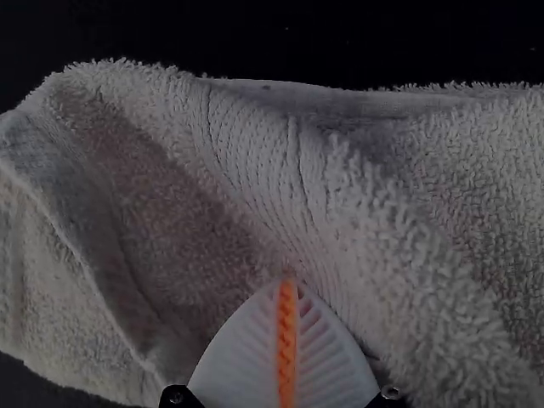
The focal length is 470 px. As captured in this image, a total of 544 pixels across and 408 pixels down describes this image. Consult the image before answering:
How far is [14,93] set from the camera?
26.6 cm

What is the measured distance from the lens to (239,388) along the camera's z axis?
0.094m

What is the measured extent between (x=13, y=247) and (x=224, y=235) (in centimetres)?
7.5

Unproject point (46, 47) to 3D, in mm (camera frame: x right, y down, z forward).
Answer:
(-141, -101, 236)

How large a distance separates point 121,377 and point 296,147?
0.304 feet

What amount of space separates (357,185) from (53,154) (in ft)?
0.263

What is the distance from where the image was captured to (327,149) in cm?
10.3

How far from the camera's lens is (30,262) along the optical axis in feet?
0.441

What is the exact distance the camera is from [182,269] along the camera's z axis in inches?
5.04

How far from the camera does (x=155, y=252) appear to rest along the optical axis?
0.127 m

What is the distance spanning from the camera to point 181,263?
12.8 cm

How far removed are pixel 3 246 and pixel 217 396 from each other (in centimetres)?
9.3

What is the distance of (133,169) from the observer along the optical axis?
12.6 cm

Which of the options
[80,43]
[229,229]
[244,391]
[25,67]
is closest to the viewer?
[244,391]

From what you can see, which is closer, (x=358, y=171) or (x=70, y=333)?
(x=358, y=171)

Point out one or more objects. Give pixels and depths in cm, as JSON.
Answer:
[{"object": "towel", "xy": [408, 230], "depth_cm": 9.7}]

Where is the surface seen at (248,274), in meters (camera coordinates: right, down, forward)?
(-0.008, 0.016, 0.123)

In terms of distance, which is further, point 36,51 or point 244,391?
point 36,51
